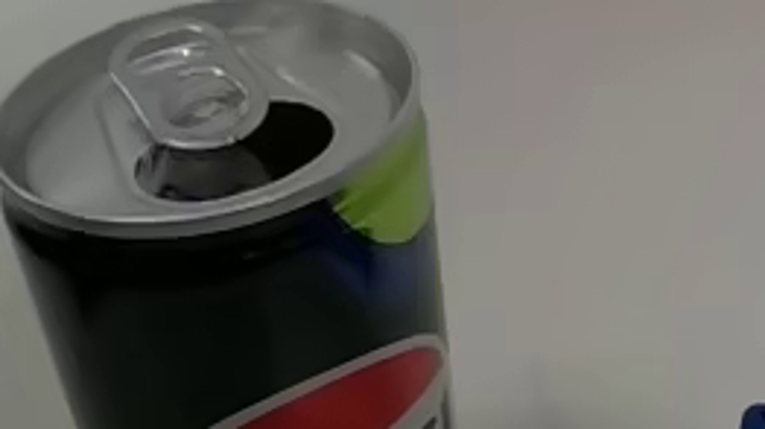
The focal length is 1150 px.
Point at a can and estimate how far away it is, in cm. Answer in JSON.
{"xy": [232, 272], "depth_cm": 12.1}
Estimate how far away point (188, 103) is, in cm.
14.1
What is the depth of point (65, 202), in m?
0.13
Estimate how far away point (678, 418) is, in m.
0.22
